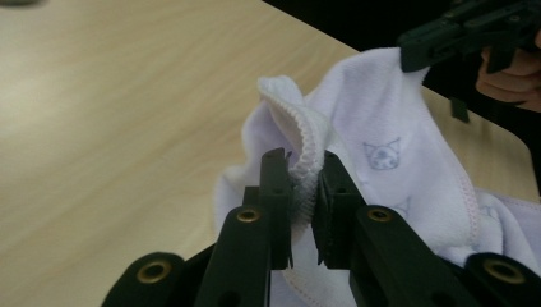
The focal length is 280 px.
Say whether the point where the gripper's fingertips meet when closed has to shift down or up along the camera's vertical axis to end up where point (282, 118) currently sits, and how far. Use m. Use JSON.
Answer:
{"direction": "up", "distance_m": 0.023}

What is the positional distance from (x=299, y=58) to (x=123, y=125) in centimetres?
20.9

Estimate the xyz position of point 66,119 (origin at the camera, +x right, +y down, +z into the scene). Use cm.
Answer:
(-14.0, -2.3, 18.8)

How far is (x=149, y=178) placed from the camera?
176 mm

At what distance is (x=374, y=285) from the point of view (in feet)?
0.206

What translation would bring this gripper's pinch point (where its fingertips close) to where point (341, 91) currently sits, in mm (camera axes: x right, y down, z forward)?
(42, -53, 87)

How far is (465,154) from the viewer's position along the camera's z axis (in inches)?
11.18

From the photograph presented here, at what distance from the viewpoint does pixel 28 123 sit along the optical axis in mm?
179

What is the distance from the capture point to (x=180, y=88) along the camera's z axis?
0.776ft

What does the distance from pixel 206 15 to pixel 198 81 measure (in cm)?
13.0

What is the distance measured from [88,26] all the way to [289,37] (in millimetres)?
216

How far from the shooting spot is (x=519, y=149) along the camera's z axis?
1.033 ft

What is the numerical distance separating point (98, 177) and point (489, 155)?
36.2 cm

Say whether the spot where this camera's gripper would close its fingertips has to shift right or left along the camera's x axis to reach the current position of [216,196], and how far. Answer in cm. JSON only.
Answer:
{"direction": "left", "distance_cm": 4.5}

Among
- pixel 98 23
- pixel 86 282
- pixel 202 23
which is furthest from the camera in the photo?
pixel 202 23

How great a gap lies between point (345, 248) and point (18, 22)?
1.054 feet

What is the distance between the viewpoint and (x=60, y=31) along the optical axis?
0.246m

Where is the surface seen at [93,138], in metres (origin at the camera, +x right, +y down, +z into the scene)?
(-0.118, -0.010, 0.184)

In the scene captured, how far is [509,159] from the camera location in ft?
0.982

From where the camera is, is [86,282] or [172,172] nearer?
[86,282]

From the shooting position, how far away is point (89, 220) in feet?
0.493

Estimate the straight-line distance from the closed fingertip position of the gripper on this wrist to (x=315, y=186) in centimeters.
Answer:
2.1

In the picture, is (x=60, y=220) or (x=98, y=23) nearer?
(x=60, y=220)

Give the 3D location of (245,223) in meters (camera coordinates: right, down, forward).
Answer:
(-0.006, 0.017, 0.067)

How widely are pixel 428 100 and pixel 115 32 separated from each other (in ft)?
1.153

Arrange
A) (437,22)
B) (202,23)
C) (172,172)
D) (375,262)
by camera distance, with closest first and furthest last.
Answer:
(375,262), (172,172), (437,22), (202,23)

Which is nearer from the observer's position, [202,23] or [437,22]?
[437,22]
